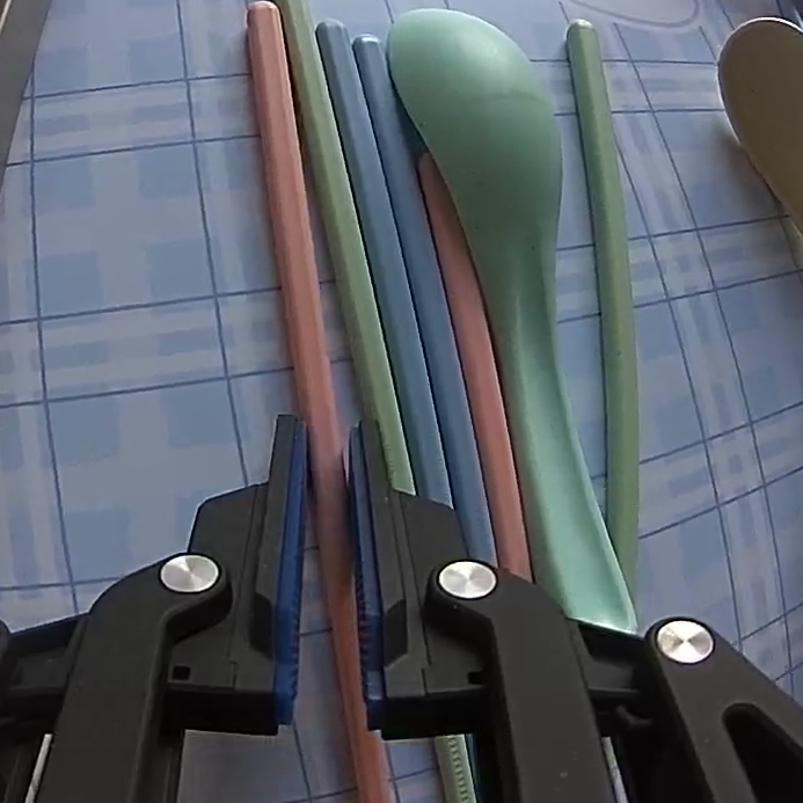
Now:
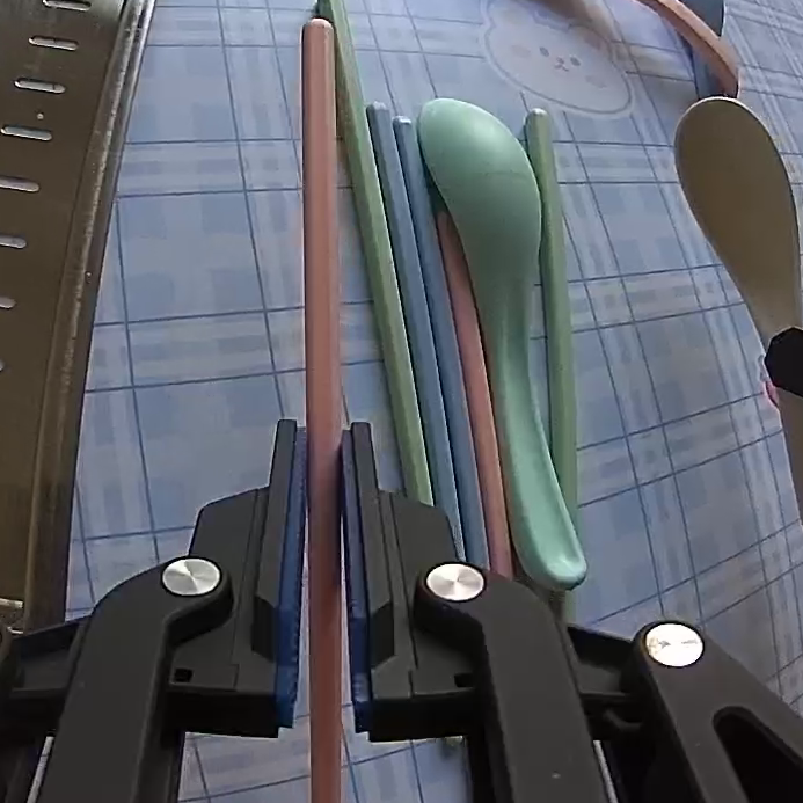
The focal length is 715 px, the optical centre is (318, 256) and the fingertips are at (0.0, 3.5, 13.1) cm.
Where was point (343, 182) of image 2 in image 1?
[295, 119]
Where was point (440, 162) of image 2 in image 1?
[415, 88]
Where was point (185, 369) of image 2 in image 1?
[116, 375]
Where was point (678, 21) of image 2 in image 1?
out of view
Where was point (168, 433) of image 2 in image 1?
[89, 456]
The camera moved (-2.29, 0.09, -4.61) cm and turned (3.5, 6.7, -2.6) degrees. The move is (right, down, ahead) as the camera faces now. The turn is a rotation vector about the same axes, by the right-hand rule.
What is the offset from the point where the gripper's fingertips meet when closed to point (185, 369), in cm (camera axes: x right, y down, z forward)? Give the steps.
In image 1: (116, 375)
Lens distortion: small
With the camera's turn undone = (116, 375) rotated by (-3.5, -6.7, 2.6) degrees = (12, 415)
Disparity in x = 12 - 185 = -173 px
Pixels from centre = 12 - 318 = -306 px
Depth = (focal length * move right - pixels from centre * move ahead) / disparity = (715 * (-2.29) - (-306) * (-4.61)) / (-173) = (-1637.35 - 1410.66) / (-173) = -3048.01 / (-173) = 17.6 cm
Right of the camera = (x - centre x) * depth / focal length = (185 - 318) * 17.6 / 715 = -3.3 cm
Down from the camera = (y - centre y) * depth / focal length = (369 - 256) * 17.6 / 715 = 2.8 cm
Offset = (right, down, depth) - fingertips = (-3.3, 2.8, 17.6) - (0.0, 3.5, 13.1) = (-3.3, -0.7, 4.5) cm
Between the fingers? no
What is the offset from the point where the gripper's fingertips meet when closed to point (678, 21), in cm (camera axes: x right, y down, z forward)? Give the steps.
In image 1: out of view, so can't triangulate
Estimated depth ~ 25.9 cm
Right of the camera ~ 15.0 cm
Down from the camera ~ -9.8 cm
Offset = (right, down, depth) - fingertips = (15.0, -9.8, 25.9) - (0.0, 3.5, 13.1) = (15.0, -13.3, 12.8) cm
Between the fingers? no
